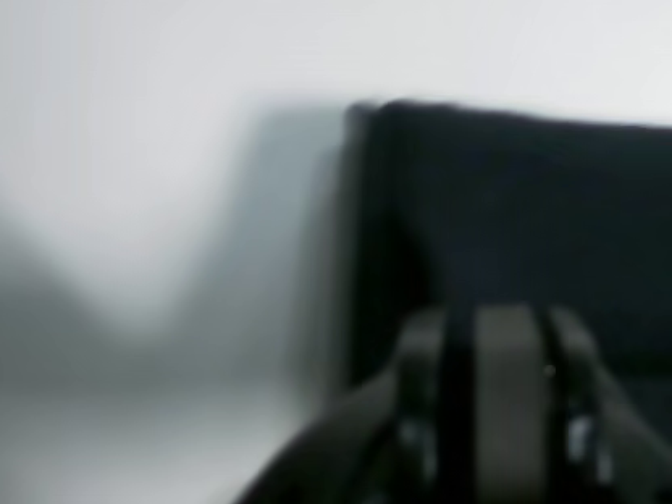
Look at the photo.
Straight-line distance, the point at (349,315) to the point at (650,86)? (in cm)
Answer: Around 9.9 cm
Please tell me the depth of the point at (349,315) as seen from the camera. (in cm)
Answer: Around 23.1 cm
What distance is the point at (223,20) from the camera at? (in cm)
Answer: Around 24.9 cm
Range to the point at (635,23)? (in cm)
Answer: Around 23.0 cm
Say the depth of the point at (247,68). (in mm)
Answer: Around 246 mm
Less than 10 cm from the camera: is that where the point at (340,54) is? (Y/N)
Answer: N
